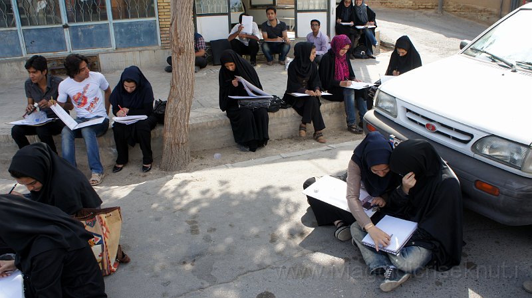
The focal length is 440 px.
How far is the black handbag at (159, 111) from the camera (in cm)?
619.5
